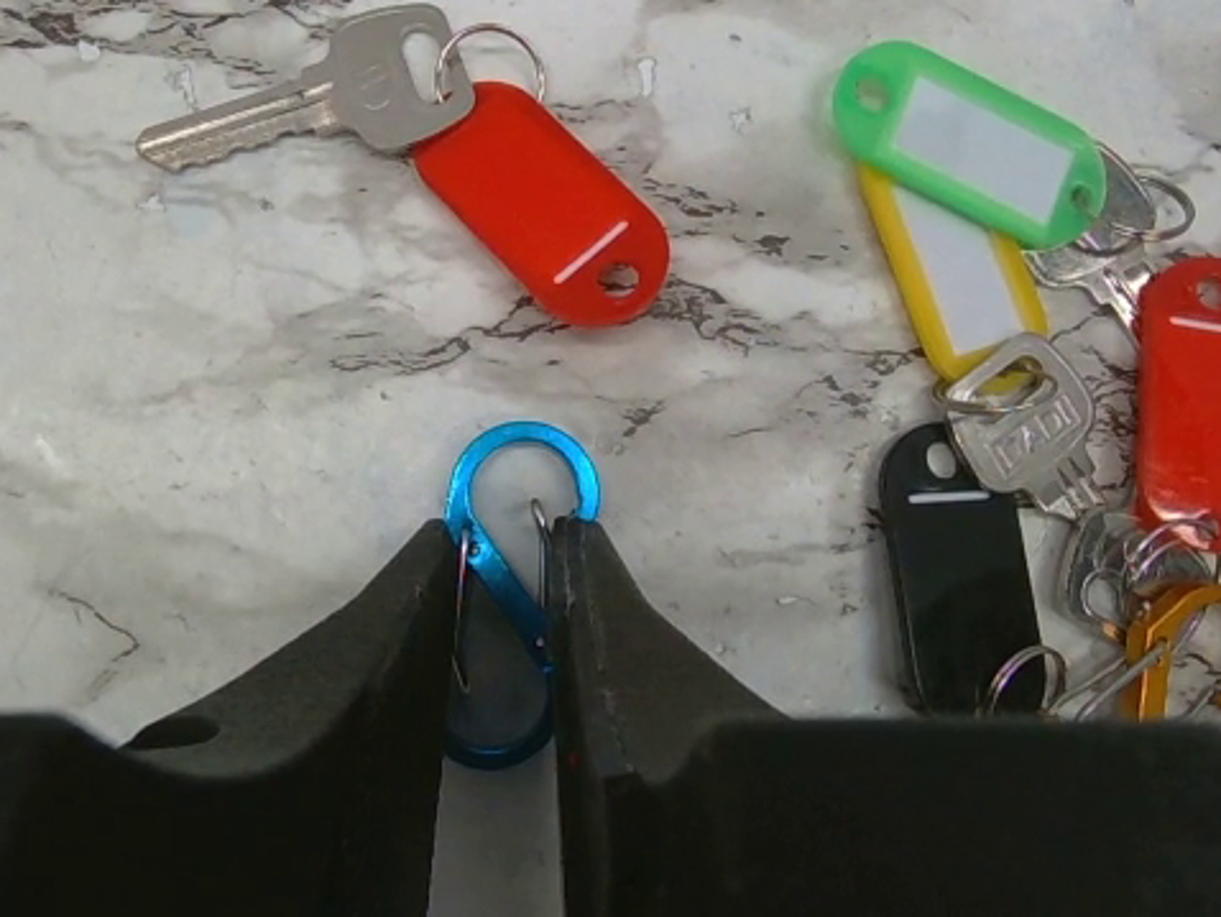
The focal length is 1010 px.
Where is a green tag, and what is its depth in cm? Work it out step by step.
Position in the image: (961, 139)
Edges: (839, 79), (1099, 210)
Apparent size = √((1099 - 839)² + (210 - 79)²) = 291 px
Physical size ≈ 4.9 cm
Depth = focal length × physical size / apparent size = 1010 × 4.9 / 291 = 17.0 cm
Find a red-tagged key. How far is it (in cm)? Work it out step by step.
Position in the image: (586, 246)
Edges: (498, 260), (599, 158)
Apparent size = √((599 - 498)² + (260 - 158)²) = 144 px
Physical size ≈ 2.2 cm
Depth = focal length × physical size / apparent size = 1010 × 2.2 / 144 = 15.4 cm
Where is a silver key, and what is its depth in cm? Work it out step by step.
Position in the image: (1023, 445)
Edges: (985, 361), (1084, 510)
Apparent size = √((1084 - 985)² + (510 - 361)²) = 179 px
Physical size ≈ 2.9 cm
Depth = focal length × physical size / apparent size = 1010 × 2.9 / 179 = 16.4 cm
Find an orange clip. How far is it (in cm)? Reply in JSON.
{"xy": [1176, 604], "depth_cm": 15.2}
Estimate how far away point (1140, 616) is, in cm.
15.5
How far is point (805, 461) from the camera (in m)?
0.159
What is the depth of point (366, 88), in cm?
15.9
